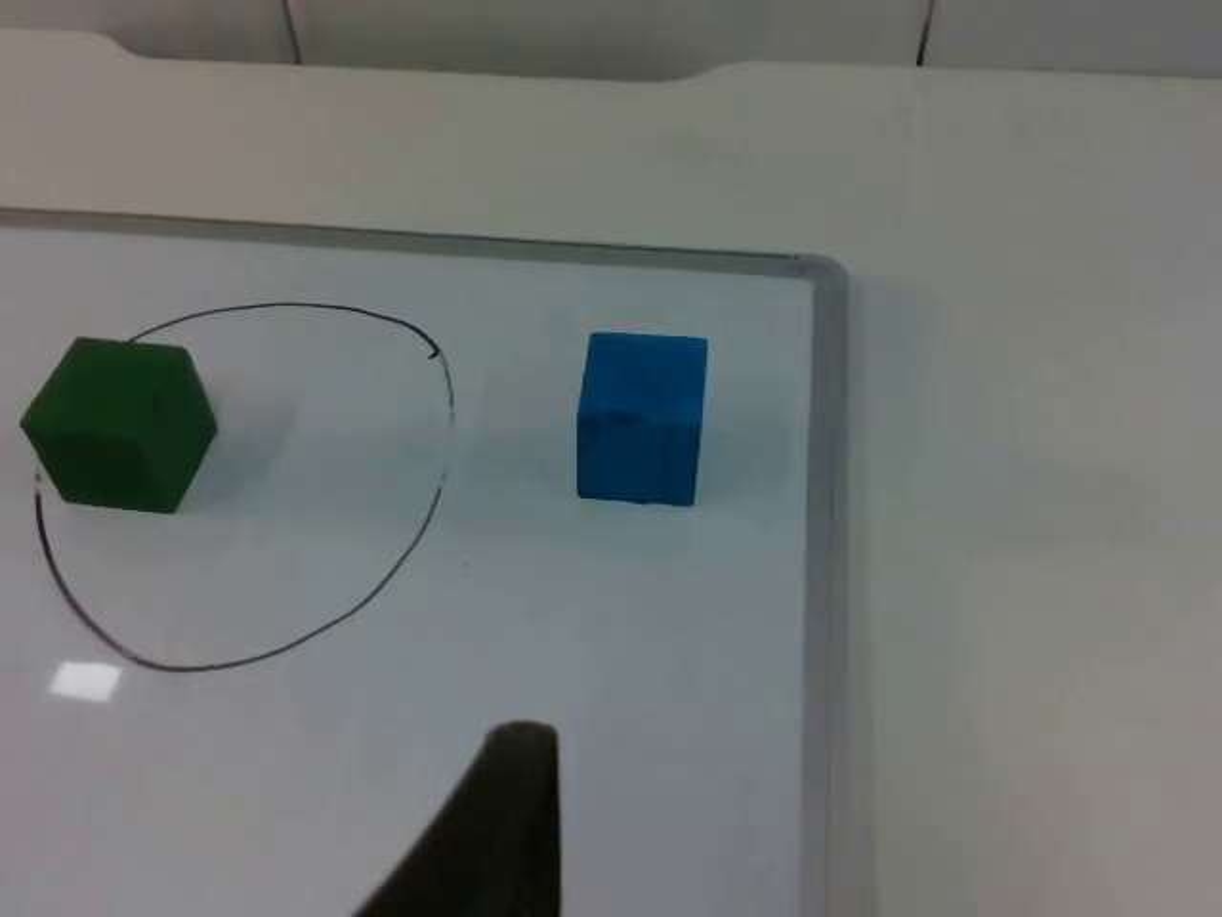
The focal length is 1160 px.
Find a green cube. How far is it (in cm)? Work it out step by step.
Pixel: (121, 425)
Edge pixels: (111, 507), (127, 342)
Size in the image = √((127 - 111)² + (507 - 342)²) = 166 px
Physical size ≈ 6.7 cm
Distance from the camera = focal length · physical size / size in the image = 1160 · 6.7 / 166 = 46.8 cm
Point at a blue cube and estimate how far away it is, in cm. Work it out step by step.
Pixel: (642, 386)
Edge pixels: (633, 500), (647, 335)
Size in the image = √((647 - 633)² + (500 - 335)²) = 166 px
Physical size ≈ 6.8 cm
Distance from the camera = focal length · physical size / size in the image = 1160 · 6.8 / 166 = 47.5 cm
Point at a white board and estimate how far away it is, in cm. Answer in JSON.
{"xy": [264, 788], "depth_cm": 40.3}
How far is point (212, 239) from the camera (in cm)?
60.4
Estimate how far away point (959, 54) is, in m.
0.720
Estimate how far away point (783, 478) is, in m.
0.490
